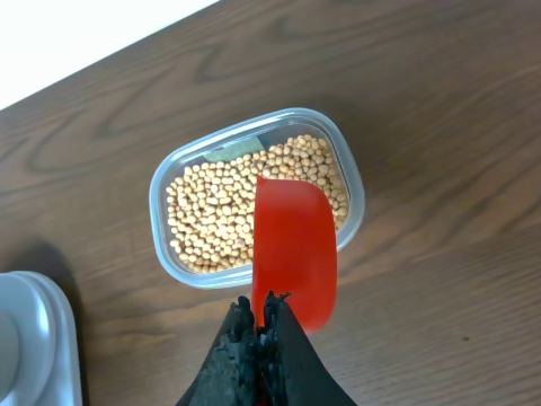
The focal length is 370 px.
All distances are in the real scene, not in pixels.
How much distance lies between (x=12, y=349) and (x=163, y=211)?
18.6 centimetres

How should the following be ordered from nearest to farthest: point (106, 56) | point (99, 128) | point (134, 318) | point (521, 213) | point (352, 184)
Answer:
point (352, 184), point (521, 213), point (134, 318), point (99, 128), point (106, 56)

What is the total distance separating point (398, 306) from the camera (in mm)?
293

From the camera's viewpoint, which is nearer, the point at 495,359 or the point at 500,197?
the point at 495,359

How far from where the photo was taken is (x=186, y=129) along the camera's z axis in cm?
38.9

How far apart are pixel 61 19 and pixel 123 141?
15.0 cm

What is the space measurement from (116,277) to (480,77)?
38.7 cm

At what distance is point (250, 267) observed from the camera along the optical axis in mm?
263

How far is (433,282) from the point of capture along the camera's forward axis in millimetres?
292

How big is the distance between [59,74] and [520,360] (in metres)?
0.558

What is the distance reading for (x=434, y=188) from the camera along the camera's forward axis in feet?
1.018

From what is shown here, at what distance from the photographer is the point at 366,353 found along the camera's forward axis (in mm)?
289

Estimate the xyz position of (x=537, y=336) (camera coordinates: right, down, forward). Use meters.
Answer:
(0.187, 0.094, 0.267)

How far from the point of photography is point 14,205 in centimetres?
42.1

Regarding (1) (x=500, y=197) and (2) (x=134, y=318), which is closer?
(1) (x=500, y=197)

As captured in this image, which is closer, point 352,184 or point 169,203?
point 352,184

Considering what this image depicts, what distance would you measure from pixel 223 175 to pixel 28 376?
0.818 ft

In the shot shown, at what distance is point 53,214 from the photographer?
403 millimetres

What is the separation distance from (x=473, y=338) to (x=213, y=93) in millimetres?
326

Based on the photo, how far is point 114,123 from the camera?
41.7 centimetres

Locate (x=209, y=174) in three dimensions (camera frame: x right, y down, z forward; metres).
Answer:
(-0.052, -0.024, 0.306)

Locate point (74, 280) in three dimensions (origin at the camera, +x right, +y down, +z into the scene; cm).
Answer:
(-20.6, 8.1, 37.2)

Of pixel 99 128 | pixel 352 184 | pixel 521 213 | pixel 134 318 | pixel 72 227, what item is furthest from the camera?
pixel 99 128
